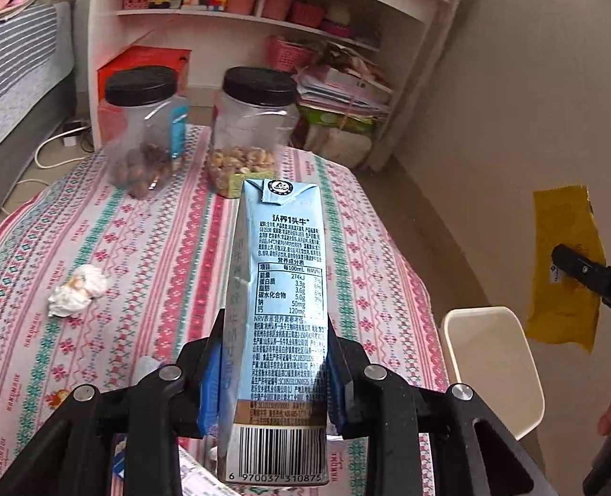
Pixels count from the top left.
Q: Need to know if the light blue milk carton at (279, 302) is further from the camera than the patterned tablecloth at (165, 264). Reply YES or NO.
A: NO.
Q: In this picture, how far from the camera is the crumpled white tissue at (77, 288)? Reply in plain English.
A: That's 8.1 inches.
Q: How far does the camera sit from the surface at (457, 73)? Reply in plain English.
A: Its depth is about 29.7 inches.
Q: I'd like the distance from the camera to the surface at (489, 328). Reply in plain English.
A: Roughly 17.8 inches from the viewpoint.
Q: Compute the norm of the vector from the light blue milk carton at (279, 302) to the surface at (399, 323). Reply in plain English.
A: About 11.2 inches, straight-line.
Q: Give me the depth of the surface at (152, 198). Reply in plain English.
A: It's 13.8 inches away.
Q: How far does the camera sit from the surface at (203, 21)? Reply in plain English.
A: It's about 31.9 inches away.
